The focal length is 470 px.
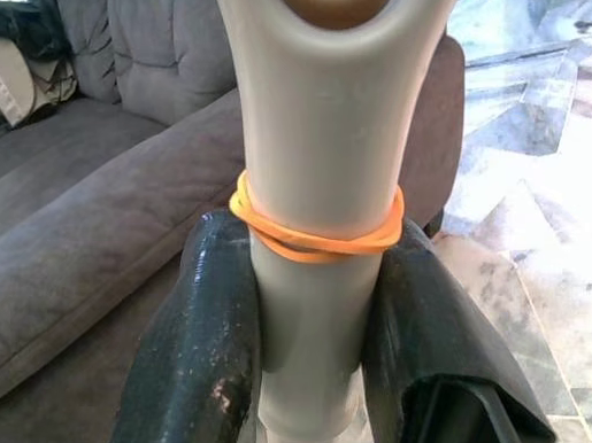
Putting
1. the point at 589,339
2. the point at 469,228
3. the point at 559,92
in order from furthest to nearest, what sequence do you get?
the point at 559,92 → the point at 469,228 → the point at 589,339

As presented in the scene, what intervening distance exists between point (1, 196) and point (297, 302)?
3.423ft

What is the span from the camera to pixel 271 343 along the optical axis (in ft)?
0.26

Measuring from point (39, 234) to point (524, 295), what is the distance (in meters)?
0.84

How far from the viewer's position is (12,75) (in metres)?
1.21

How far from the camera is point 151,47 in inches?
36.80

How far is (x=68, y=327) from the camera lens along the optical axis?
0.50m

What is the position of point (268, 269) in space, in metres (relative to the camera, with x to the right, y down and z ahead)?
(-0.004, 0.007, 0.070)

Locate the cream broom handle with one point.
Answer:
(321, 155)

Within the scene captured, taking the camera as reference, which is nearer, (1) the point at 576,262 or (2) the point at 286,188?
(2) the point at 286,188

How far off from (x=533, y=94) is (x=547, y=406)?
1013 millimetres

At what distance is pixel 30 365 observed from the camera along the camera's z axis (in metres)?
0.49

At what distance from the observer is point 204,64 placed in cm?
79.5

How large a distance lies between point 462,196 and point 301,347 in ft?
3.91

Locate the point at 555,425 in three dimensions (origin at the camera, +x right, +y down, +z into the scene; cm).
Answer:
(39.3, 30.9, 74.8)

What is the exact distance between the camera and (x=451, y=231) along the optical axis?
3.653 ft

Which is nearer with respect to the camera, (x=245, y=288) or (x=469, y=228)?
(x=245, y=288)

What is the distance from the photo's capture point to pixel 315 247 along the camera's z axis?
0.06 m
